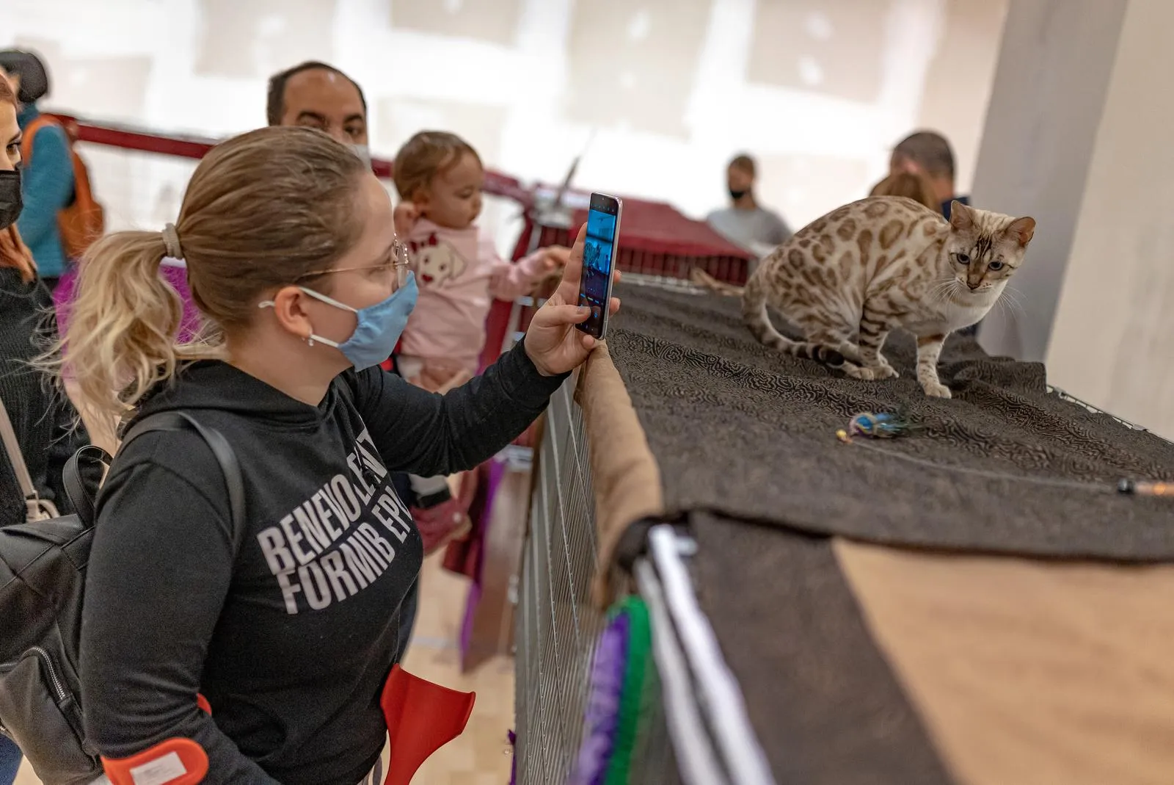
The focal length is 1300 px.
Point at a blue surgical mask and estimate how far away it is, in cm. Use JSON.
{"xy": [371, 324], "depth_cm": 137.1}
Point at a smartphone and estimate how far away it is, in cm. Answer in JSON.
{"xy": [599, 261], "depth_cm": 148.7}
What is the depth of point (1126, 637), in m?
1.06
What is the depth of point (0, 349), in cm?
159.3
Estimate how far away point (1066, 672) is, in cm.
101.6
